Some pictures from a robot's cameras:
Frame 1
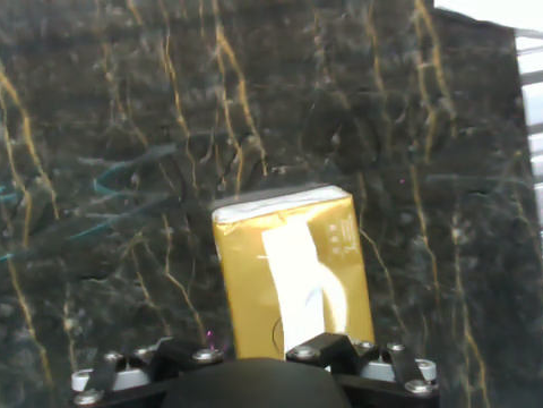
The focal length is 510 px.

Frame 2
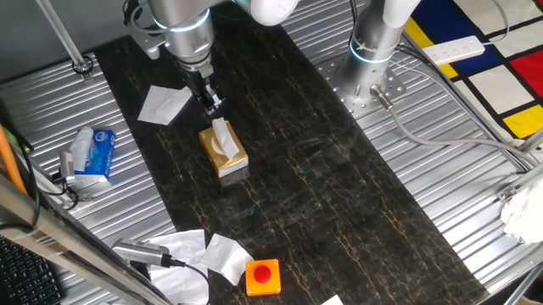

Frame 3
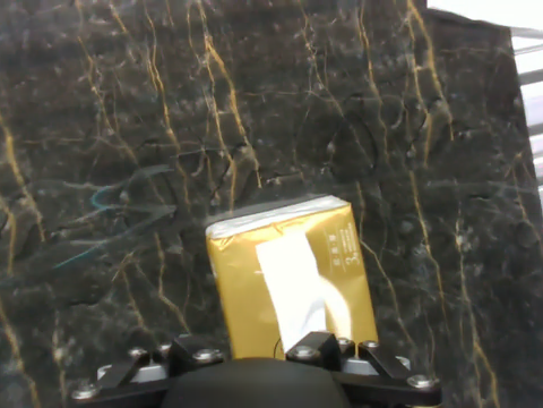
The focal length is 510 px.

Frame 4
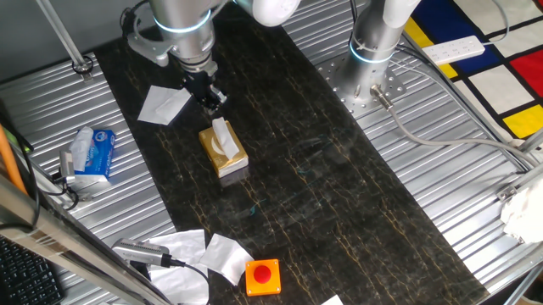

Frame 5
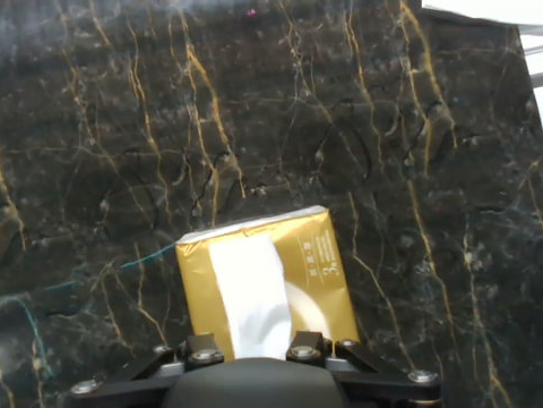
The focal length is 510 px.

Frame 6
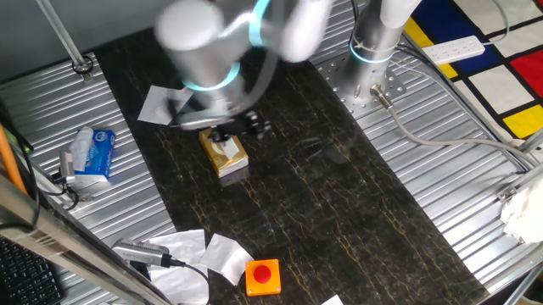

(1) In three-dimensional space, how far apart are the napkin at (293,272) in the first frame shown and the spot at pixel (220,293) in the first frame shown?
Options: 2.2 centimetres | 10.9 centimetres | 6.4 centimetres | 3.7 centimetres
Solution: 10.9 centimetres
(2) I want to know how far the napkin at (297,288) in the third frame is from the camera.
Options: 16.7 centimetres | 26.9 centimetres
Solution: 26.9 centimetres
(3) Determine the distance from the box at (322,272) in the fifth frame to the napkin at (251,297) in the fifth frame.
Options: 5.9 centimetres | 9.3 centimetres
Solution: 5.9 centimetres
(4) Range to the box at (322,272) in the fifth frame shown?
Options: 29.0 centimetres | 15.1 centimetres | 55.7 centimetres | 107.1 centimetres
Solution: 29.0 centimetres
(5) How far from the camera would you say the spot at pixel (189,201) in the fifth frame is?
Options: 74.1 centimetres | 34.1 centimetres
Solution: 34.1 centimetres
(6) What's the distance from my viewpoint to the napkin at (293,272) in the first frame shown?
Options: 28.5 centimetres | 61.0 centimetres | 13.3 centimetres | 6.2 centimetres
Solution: 28.5 centimetres
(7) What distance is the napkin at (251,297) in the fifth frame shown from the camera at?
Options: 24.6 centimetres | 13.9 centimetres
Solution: 24.6 centimetres
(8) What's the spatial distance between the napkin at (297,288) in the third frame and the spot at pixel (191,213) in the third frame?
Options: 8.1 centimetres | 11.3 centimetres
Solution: 11.3 centimetres
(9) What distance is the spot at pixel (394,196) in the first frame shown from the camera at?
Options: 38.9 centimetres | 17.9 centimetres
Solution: 38.9 centimetres
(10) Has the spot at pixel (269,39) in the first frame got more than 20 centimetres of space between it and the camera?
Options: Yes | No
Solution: Yes
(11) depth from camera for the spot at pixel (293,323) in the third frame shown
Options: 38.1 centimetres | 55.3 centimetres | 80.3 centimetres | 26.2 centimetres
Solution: 26.2 centimetres
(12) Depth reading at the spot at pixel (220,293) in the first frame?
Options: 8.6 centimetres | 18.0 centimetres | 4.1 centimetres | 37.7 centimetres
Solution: 37.7 centimetres
